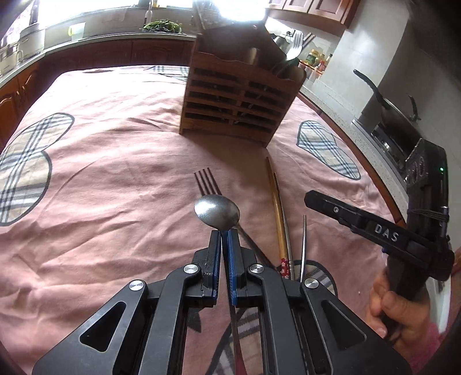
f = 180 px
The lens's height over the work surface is 143 mm.
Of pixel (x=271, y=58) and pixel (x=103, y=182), pixel (x=103, y=182) is lower.
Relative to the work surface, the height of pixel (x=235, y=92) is 71 mm.
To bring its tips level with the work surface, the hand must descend 24 mm.
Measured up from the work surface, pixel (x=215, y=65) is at 100 mm.
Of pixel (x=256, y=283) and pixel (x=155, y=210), pixel (x=256, y=283) is higher.
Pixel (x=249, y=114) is 44 mm above the work surface.
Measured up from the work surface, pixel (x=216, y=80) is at 82 mm.
